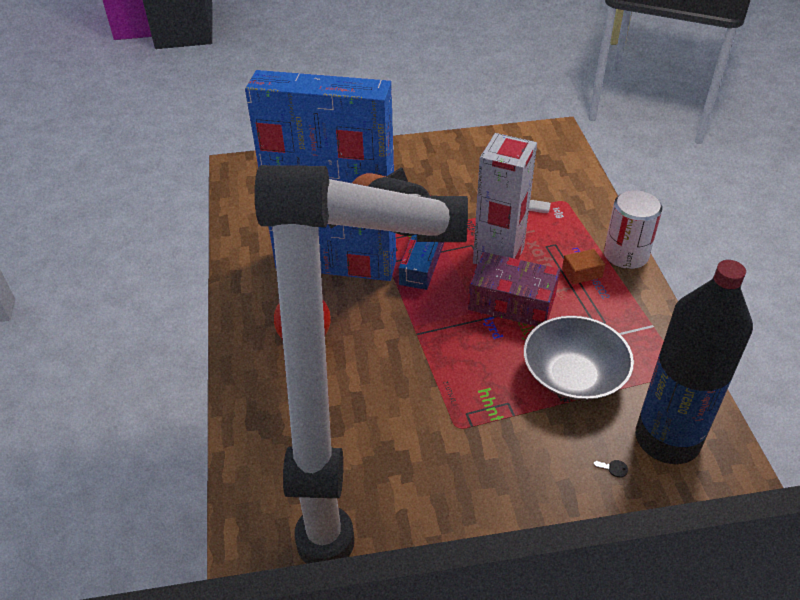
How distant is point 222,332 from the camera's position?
124.4 centimetres

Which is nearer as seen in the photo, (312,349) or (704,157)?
(312,349)

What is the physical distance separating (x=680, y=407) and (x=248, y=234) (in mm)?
773

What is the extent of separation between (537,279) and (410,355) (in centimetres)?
22.5

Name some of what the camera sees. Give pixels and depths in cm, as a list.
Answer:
- bottle [695, 367]: 93.3 cm
- box [513, 289]: 121.6 cm

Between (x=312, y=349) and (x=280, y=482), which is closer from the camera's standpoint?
(x=312, y=349)

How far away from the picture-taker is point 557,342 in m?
1.199

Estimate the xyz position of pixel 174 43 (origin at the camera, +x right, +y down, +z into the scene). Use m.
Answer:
(-0.938, -1.066, 3.376)

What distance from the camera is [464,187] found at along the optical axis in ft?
4.877

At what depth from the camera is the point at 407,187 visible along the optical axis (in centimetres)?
99.6

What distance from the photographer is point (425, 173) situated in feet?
4.980

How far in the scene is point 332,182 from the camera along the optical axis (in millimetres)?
748

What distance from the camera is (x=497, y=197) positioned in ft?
4.024

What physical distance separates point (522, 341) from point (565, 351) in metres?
0.065

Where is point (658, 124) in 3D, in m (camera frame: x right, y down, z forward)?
(0.935, -0.635, 2.938)

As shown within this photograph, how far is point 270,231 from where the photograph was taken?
128.3 cm

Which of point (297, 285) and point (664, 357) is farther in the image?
point (664, 357)

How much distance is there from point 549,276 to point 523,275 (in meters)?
0.039
